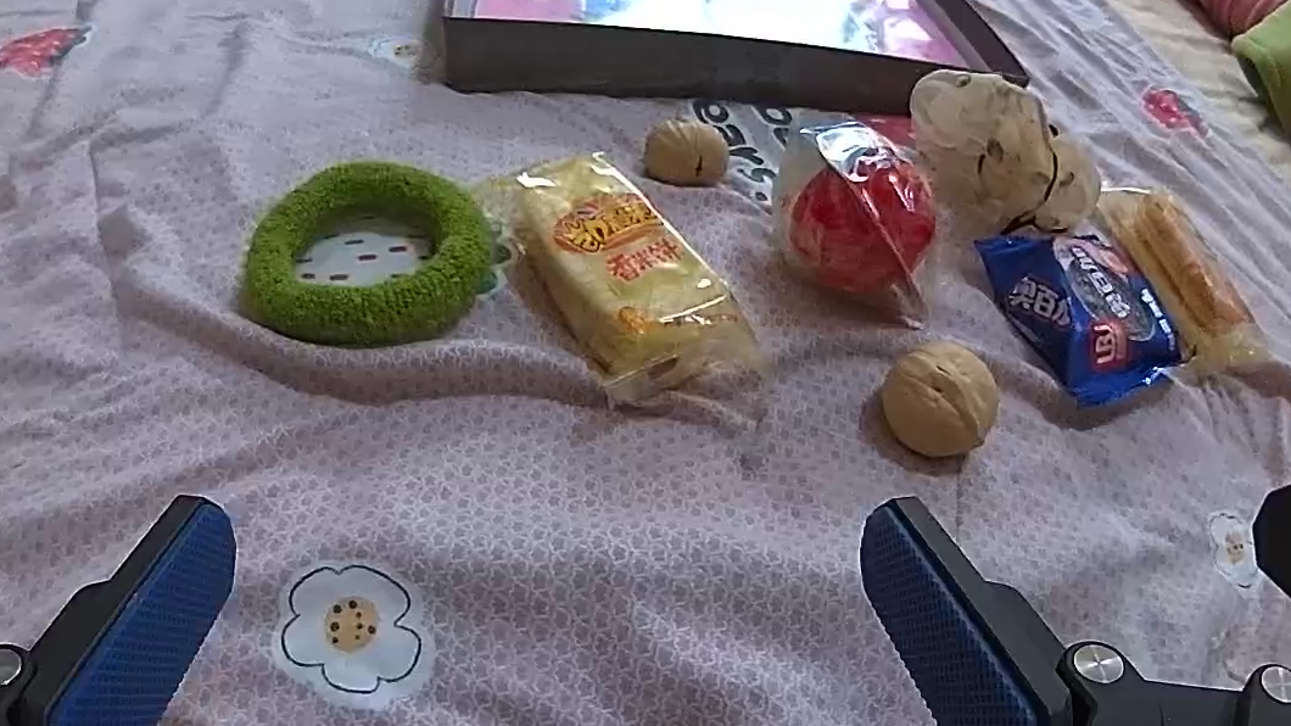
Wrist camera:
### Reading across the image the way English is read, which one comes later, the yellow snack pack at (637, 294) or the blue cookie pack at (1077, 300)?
The blue cookie pack.

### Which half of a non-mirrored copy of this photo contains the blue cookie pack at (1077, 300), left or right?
Right.

